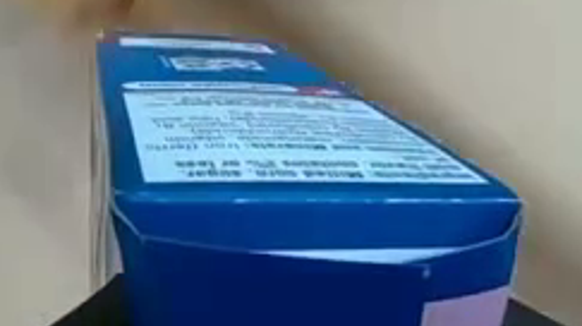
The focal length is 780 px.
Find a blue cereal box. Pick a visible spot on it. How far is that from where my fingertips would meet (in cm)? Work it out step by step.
Where the fingertips would meet: pixel (309, 303), depth ≈ 10.9 cm
Blue cereal box: pixel (310, 238), depth ≈ 7.4 cm
Ahead = object depth - fingertip depth = 7.4 - 10.9 = -3.5 cm
Right of the fingertips ≈ -0.3 cm
Down from the fingertips ≈ -1.2 cm
Straight-line distance = sqrt(ahead^2 + right^2 + down^2) = sqrt((-3.5)^2 + (-0.3)^2 + (-1.2)^2) = 3.7 cm
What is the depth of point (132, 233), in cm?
7.5
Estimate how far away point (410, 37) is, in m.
0.400
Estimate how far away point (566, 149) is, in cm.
36.7
